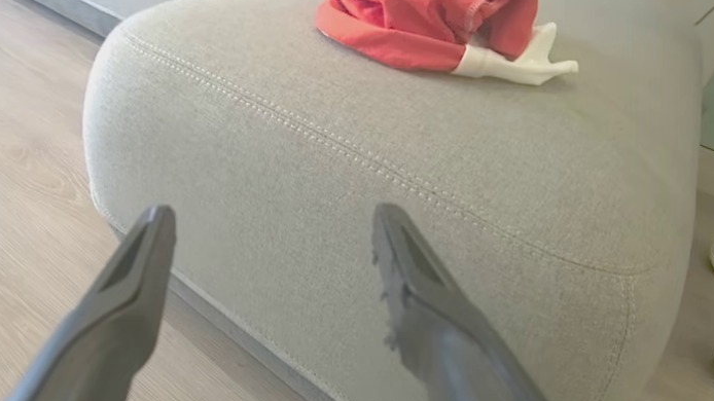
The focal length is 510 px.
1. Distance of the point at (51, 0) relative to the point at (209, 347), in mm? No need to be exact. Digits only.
1040
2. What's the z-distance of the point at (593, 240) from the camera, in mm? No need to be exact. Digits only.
351
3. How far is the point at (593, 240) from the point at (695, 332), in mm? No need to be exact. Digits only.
666
